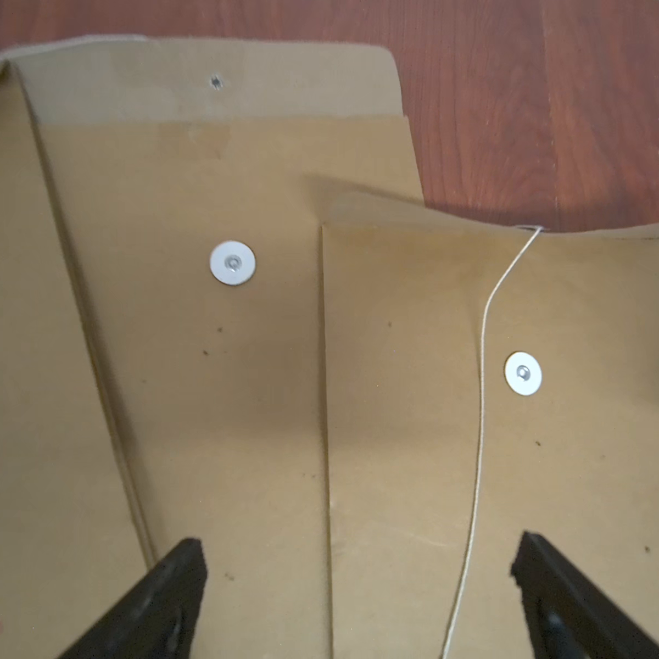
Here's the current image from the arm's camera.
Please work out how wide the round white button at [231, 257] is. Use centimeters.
Something like 2.4 centimeters.
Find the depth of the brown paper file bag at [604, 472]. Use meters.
Estimated at 0.215 meters.
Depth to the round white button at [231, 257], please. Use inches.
8.2 inches or so.
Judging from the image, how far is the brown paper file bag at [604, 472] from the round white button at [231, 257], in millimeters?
Close to 244 millimeters.
